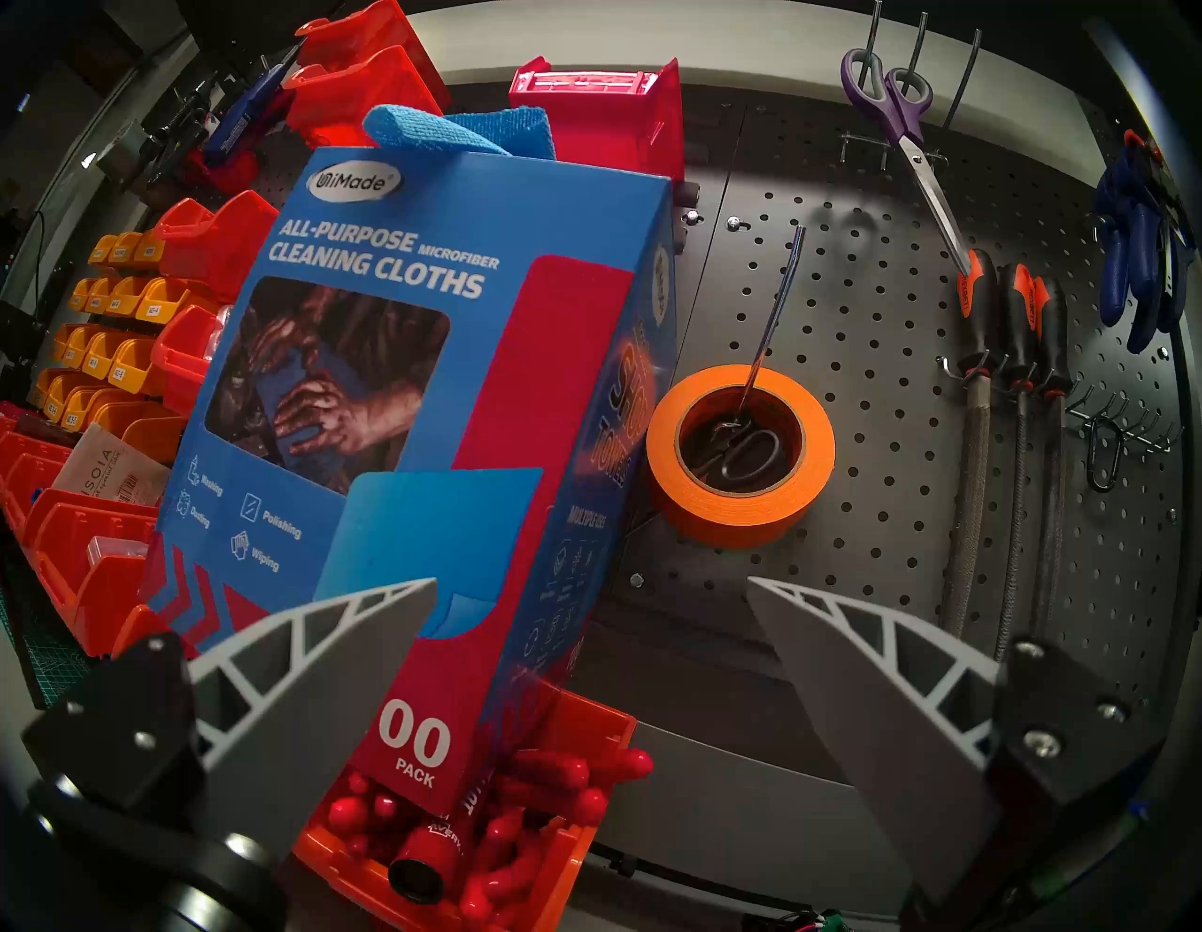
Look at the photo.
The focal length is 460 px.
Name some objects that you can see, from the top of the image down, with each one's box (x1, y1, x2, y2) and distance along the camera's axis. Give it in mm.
1. purple scissors: [841, 48, 971, 276], 268 mm
2. red plastic bin: [509, 56, 684, 182], 268 mm
3. blue microfiber cloth: [362, 105, 555, 160], 214 mm
4. red plastic bin: [154, 190, 278, 302], 289 mm
5. yellow plastic bin: [135, 278, 219, 324], 426 mm
6. red plastic bin: [151, 305, 218, 417], 268 mm
7. orange tape roll: [647, 365, 835, 548], 256 mm
8. red plastic bin: [293, 691, 636, 932], 266 mm
9. red marker: [503, 749, 589, 790], 158 mm
10. red marker: [588, 749, 654, 787], 159 mm
11. red marker: [497, 775, 608, 826], 152 mm
12. red marker: [327, 796, 369, 837], 133 mm

